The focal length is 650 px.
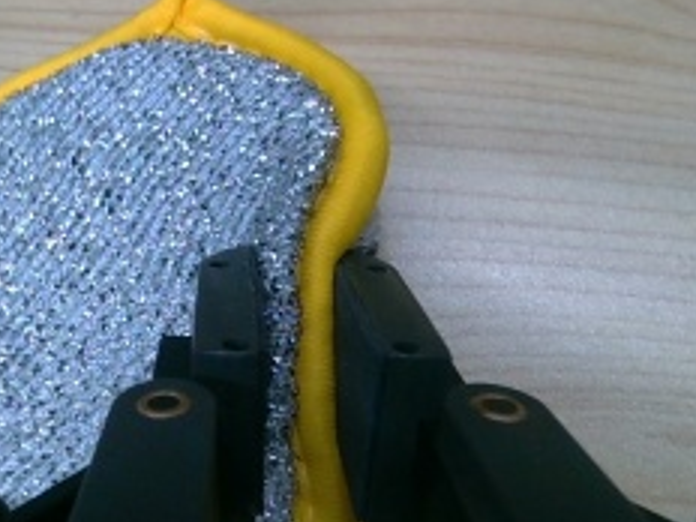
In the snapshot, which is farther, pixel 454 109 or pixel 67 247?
pixel 454 109

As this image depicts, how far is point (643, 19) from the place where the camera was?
144 millimetres

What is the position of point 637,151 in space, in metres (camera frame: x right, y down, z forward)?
(0.054, -0.020, 0.134)

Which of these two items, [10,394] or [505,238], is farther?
[505,238]

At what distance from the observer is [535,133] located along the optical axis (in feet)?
0.449

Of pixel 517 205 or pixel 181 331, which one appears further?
pixel 517 205

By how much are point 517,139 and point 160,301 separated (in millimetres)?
82

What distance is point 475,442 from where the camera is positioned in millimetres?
66

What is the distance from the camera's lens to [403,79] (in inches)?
5.67

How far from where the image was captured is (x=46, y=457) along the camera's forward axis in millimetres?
81

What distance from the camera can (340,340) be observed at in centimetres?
8.9

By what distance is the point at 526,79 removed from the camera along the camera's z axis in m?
0.141

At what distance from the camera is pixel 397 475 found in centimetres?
7.7

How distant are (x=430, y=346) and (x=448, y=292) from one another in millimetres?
52

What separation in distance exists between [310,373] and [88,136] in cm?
4.8

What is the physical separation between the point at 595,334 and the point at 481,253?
2.4 cm

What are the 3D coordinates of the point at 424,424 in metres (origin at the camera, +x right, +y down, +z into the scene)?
(0.008, 0.019, 0.076)

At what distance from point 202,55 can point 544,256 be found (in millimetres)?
72

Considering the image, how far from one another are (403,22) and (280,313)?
0.287 ft

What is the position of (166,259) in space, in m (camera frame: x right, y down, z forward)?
(-0.025, 0.000, 0.089)

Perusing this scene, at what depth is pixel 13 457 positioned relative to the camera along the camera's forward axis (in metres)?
0.081
